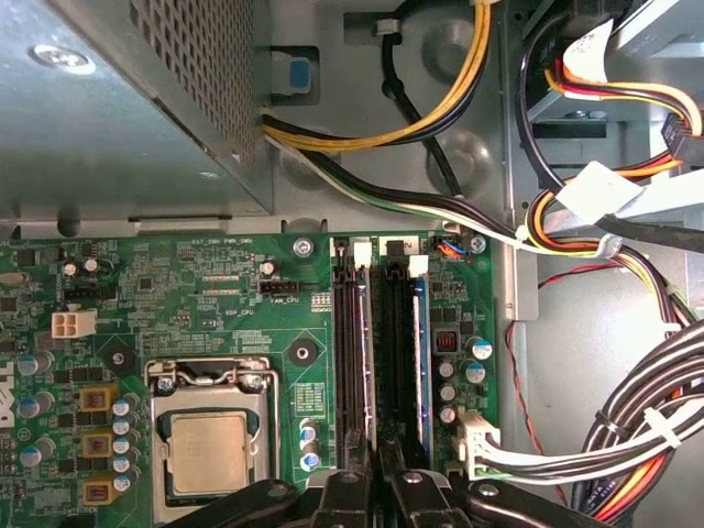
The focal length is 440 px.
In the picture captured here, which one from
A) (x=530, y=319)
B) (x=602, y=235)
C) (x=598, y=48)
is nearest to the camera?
(x=598, y=48)

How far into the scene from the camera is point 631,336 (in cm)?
20.1

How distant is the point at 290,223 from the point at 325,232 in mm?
15

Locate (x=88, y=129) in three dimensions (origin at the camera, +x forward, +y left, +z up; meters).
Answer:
(0.076, 0.046, 0.025)

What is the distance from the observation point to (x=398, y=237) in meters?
0.184

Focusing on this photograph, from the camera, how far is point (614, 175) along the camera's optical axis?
0.341ft

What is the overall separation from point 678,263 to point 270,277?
18.5 cm

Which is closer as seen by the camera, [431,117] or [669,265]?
[431,117]

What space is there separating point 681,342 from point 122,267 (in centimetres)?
20.2

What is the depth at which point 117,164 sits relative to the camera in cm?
10.0

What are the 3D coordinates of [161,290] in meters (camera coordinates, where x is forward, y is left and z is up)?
(0.179, 0.078, -0.009)

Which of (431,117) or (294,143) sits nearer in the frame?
(431,117)

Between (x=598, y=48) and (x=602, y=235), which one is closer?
(x=598, y=48)

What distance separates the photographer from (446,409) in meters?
0.170

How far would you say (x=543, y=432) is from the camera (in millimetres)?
199

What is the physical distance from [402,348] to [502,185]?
0.086 meters

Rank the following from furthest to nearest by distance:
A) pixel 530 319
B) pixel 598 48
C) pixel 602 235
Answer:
pixel 530 319
pixel 602 235
pixel 598 48

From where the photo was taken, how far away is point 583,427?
0.657 feet

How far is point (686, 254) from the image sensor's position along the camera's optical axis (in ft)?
0.467

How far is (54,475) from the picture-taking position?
175 mm

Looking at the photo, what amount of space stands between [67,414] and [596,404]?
0.231 m

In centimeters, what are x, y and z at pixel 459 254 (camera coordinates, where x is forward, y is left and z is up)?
(17.0, -4.2, 0.6)

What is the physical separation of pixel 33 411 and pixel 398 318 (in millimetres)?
152
